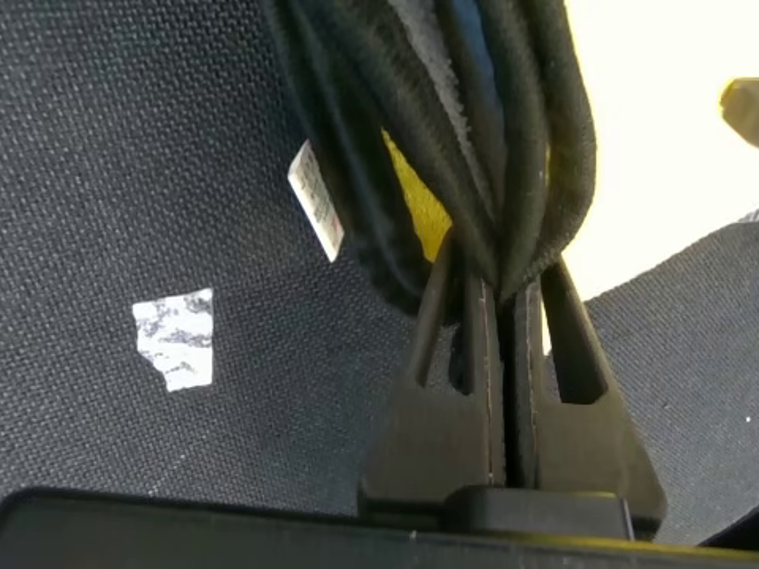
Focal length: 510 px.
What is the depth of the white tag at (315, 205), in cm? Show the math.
Real size ≈ 2.7 cm
Endpoints: (296, 153), (336, 258)
Size in the image = √((336 − 296)² + (258 − 153)²) = 112 px
Depth = focal length × real size ÷ size in the image = 510 × 2.7 ÷ 112 = 12.3 cm
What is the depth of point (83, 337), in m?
0.108
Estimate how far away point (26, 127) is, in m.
0.093
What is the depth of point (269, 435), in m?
0.136
